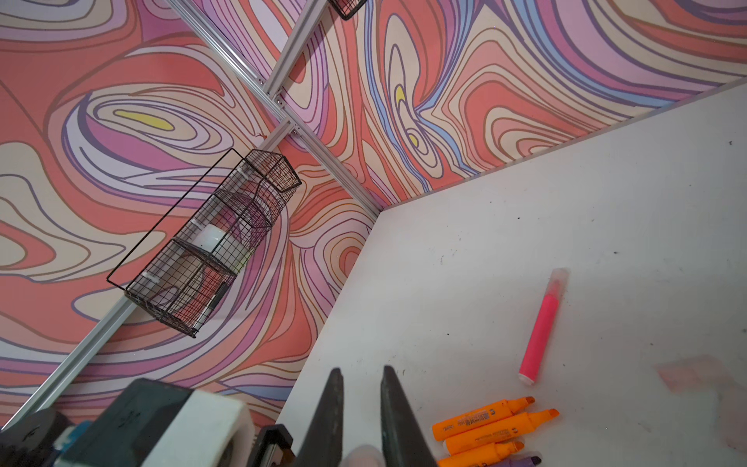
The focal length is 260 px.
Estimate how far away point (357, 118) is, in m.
0.675
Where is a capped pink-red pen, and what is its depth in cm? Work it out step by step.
Position in the image: (541, 327)
Edge pixels: (525, 382), (562, 268)
Size in the image = sqrt((562 - 525)**2 + (382 - 268)**2) = 120 px
Real size ~ 13.7 cm
Depth = focal length * real size / size in the image = 260 * 13.7 / 120 = 29.7 cm
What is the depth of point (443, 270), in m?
0.480
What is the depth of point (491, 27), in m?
0.420
